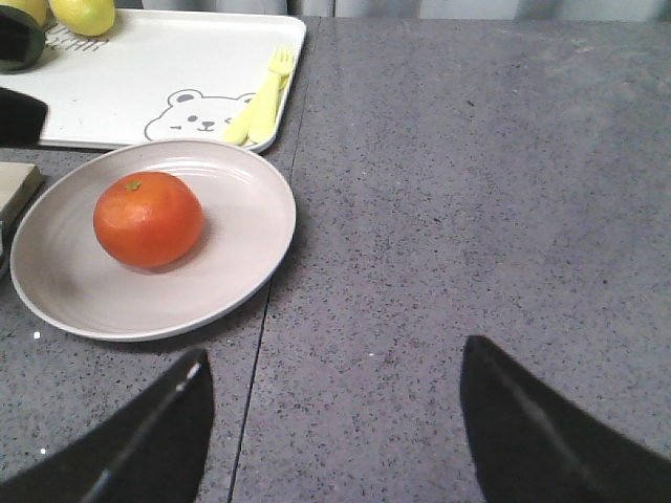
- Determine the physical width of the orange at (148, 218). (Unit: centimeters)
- 7.2 cm.
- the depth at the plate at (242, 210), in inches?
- 16.5 in.
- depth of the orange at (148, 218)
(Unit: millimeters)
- 351 mm.
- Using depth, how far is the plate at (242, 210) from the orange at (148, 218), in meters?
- 0.085 m.
